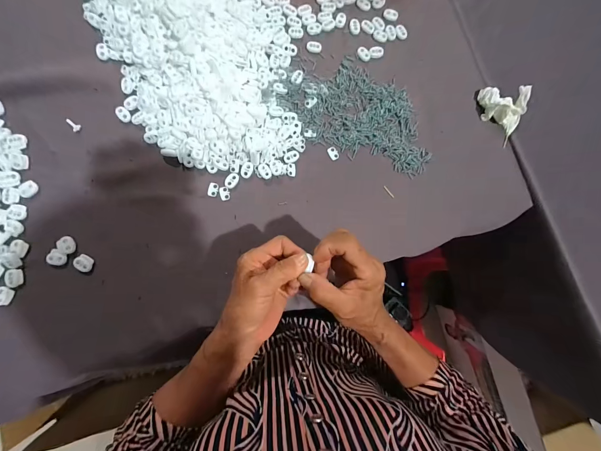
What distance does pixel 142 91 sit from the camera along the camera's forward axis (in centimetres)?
37.9

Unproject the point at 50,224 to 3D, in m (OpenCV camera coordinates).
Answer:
(-0.318, -0.002, 0.360)

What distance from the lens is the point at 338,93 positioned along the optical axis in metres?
0.41

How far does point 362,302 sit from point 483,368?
73.6 cm

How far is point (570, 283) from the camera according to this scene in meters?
0.45

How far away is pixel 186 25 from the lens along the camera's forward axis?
1.166ft

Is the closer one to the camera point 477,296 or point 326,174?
point 326,174

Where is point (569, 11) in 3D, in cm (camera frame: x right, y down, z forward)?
(71.9, -57.1, 75.5)

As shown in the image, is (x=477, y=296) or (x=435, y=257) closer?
(x=477, y=296)

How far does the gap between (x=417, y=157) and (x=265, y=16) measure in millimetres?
299

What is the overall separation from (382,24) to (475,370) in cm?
89.2

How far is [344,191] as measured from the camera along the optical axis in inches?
16.51

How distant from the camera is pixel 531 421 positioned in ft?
2.08

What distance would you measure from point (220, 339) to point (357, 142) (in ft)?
1.02

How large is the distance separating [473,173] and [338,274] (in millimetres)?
281

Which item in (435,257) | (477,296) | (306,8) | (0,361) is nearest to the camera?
(0,361)

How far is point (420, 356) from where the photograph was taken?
0.32 meters

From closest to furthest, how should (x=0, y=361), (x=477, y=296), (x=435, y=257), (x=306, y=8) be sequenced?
(x=0, y=361)
(x=306, y=8)
(x=477, y=296)
(x=435, y=257)

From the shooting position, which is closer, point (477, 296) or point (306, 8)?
point (306, 8)

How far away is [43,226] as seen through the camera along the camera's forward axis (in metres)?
0.36

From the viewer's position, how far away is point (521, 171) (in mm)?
441

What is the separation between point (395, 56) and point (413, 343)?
40.5 centimetres

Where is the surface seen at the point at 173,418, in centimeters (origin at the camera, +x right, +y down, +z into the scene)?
(-12.1, 18.4, 27.0)
